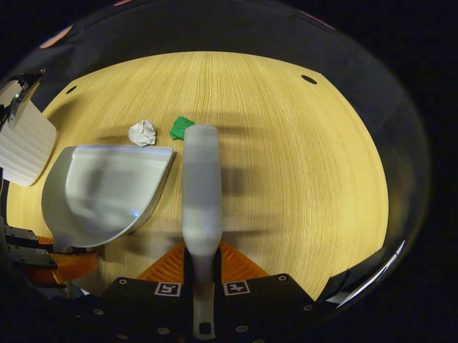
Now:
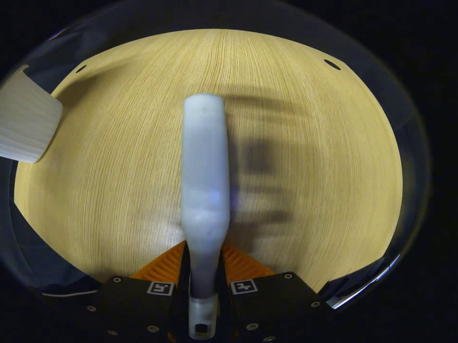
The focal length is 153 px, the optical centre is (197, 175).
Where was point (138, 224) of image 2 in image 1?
hidden
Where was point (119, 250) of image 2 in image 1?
hidden
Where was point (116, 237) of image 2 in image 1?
hidden
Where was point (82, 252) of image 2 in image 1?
hidden
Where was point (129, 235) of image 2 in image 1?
hidden
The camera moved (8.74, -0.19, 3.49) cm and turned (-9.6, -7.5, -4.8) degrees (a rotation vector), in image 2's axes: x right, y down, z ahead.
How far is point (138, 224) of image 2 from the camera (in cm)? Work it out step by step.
Same point in image 1: hidden, so can't triangulate
Estimated depth: about 15.6 cm
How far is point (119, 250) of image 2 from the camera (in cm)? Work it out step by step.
Same point in image 1: hidden, so can't triangulate
Estimated depth: about 15.5 cm
